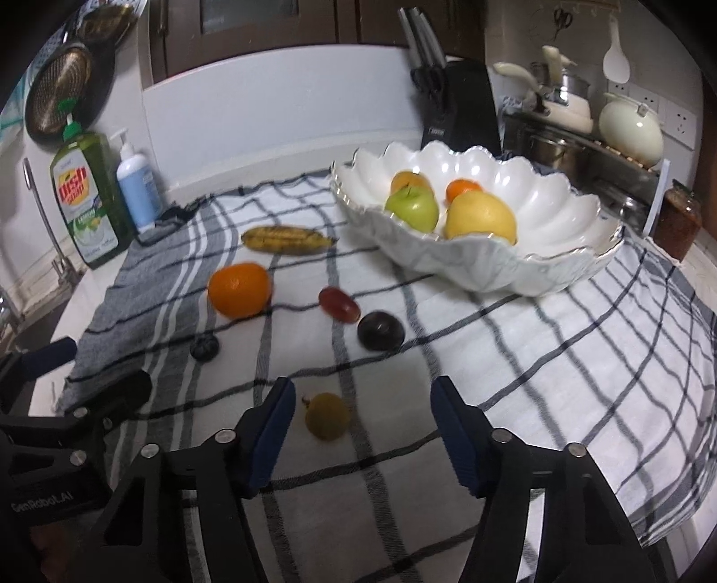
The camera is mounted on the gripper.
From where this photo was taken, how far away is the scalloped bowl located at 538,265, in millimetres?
131 millimetres
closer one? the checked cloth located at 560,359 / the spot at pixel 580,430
the spot at pixel 580,430
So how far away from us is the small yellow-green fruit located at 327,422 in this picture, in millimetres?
122 millimetres
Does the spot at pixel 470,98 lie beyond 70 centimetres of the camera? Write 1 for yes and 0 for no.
0
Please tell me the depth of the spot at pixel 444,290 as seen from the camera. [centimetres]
20.7 centimetres
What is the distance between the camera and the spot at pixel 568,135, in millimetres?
347 millimetres
